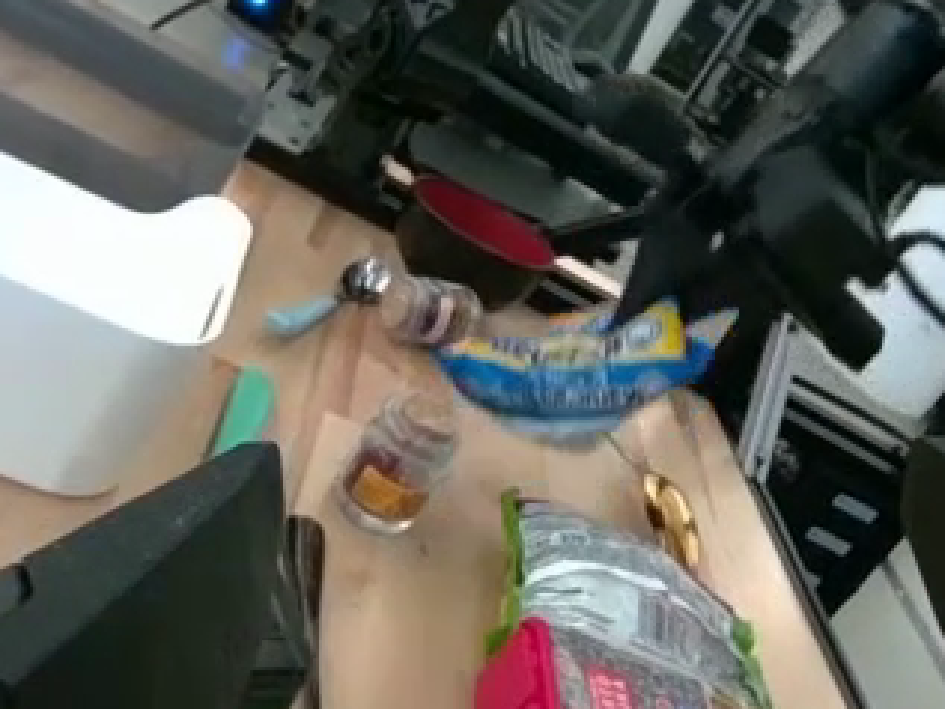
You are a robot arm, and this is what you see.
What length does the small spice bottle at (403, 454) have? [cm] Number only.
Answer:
6.7
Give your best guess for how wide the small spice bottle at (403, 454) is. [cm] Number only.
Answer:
3.8
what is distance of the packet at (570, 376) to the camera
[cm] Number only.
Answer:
45.9
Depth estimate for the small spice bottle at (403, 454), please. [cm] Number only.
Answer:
42.2
